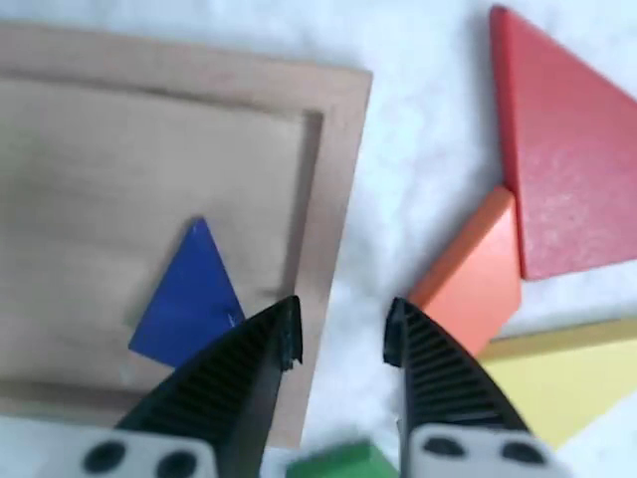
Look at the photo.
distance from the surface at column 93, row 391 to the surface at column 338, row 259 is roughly 9.6 centimetres
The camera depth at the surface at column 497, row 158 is 11.0 centimetres.
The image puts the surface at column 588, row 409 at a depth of 14.1 centimetres.
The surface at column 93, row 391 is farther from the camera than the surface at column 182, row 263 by 2.9 centimetres.
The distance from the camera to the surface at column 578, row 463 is 16.6 centimetres.
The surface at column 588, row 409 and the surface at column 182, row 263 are 13.1 centimetres apart.
